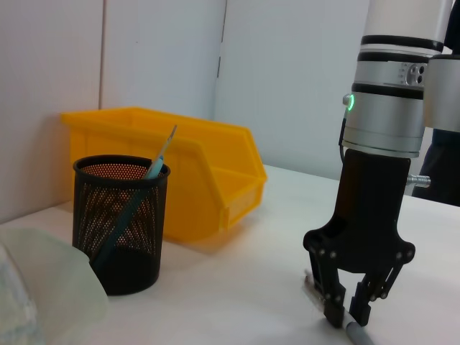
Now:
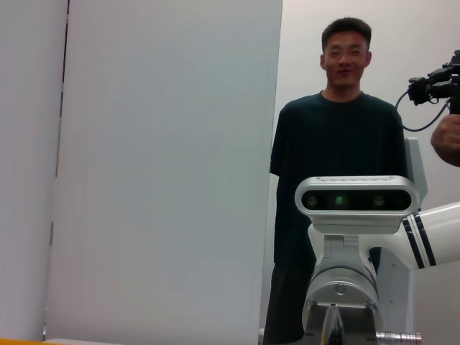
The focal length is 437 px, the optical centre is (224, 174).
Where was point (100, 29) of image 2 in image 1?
out of view
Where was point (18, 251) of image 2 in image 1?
[193, 72]
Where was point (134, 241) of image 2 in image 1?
[289, 77]
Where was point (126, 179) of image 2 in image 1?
[287, 16]
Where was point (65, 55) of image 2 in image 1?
out of view
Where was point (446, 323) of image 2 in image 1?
out of view
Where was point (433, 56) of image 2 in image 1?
out of view
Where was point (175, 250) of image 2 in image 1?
[326, 88]
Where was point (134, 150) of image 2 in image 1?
out of view
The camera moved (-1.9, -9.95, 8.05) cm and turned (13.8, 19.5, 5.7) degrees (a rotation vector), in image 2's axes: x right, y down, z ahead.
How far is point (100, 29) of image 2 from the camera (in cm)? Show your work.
Match in image 1: out of view, so can't triangulate
Depth ≈ 82.4 cm
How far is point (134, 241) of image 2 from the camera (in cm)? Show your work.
Match in image 1: (289, 77)
Lens distortion: small
Corrected for the turn = (289, 77) rotated by (-13.8, -19.5, -5.7) degrees = (134, 186)
Shift in y = 186 - 241 = -55 px
Pixels from centre = 186 - 174 = 12 px
Depth = (focal length * move down - pixels from centre * move ahead) / shift = (437 * (-9.95) - 12 * 8.05) / (-55) = (-4348.15 - 96.6) / (-55) = -4444.75 / (-55) = 80.8 cm
